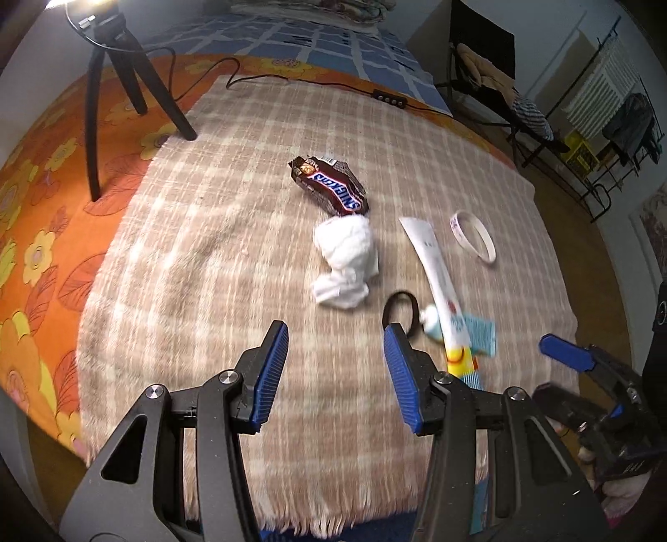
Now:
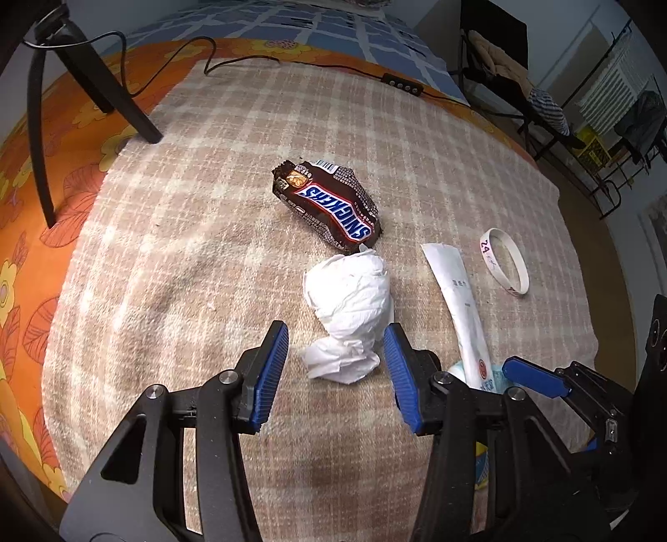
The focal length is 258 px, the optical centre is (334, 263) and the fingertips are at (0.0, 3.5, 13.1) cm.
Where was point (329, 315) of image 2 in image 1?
[332, 251]
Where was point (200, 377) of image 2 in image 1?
[234, 302]
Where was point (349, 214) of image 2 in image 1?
[345, 192]
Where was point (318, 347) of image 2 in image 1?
[323, 278]
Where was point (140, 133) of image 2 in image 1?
[180, 131]
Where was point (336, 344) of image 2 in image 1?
[337, 274]
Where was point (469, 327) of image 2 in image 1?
[438, 275]
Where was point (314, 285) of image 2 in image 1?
[321, 235]
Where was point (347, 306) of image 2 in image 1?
[344, 244]
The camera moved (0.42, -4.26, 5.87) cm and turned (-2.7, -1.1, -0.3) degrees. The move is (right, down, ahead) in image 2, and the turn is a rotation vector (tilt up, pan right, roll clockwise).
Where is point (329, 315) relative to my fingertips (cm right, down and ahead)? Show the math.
Match in image 1: (332, 251)
Lens distortion: small
Without the rotation = (332, 251) rotated by (2.7, 1.1, 0.3) degrees = (337, 239)
Parallax in y = 239 - 315 = -76 px
Pixels from centre = 239 - 263 = -24 px
Depth = (focal length × move down - pixels from centre × move ahead) / parallax = (258 × (-4.26) - (-24) × 5.87) / (-76) = (-1099.08 - (-140.88)) / (-76) = -958.2 / (-76) = 12.6 cm
Right of the camera = (x - centre x) × depth / focal length = (329 - 334) × 12.6 / 258 = -0.2 cm
Down from the camera = (y - centre y) × depth / focal length = (315 - 263) × 12.6 / 258 = 2.5 cm
From the fingertips = (right, down, depth) - fingertips = (-0.2, 2.5, 12.6) - (0.0, 3.5, 13.1) = (-0.2, -1.0, -0.5) cm
Between the fingers? yes
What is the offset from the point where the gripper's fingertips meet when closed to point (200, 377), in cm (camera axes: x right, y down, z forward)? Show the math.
Match in image 1: (234, 302)
Lens distortion: too large to triangulate
Depth ≈ 11.6 cm
Right of the camera ≈ -7.3 cm
Down from the camera ≈ 6.2 cm
From the fingertips = (right, down, depth) - fingertips = (-7.3, 6.2, 11.6) - (0.0, 3.5, 13.1) = (-7.3, 2.7, -1.5) cm
Between the fingers? no
